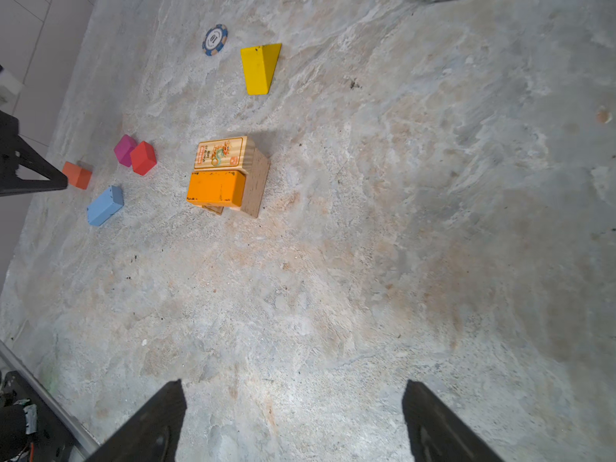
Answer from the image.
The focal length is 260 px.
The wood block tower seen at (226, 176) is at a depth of 9.4 in.
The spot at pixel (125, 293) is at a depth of 12.6 in.
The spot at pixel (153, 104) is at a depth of 15.0 in.
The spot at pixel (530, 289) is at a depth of 7.0 in.
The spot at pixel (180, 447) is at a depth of 9.6 in.
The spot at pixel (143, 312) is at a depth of 11.9 in.
